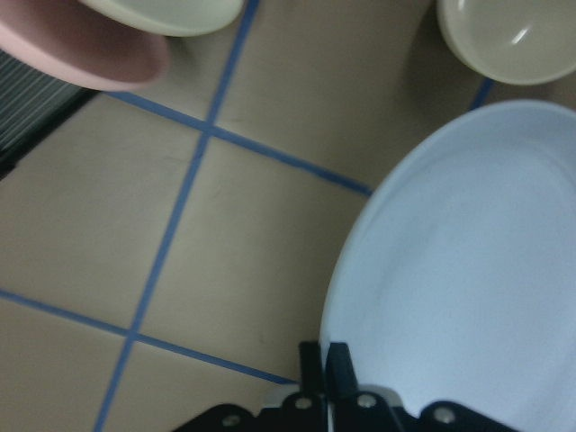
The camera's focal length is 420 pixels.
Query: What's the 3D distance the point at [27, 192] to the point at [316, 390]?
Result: 37 centimetres
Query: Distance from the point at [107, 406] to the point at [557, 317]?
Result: 44 centimetres
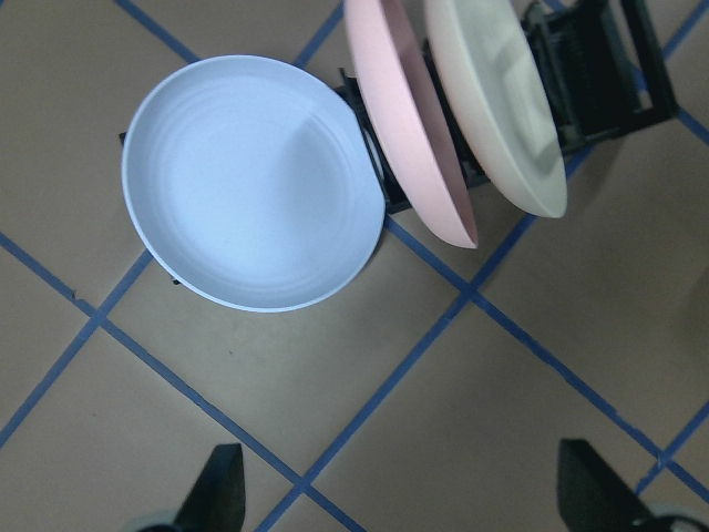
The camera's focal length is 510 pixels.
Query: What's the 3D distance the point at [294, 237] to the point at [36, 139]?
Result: 23 centimetres
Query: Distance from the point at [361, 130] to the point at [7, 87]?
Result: 30 centimetres
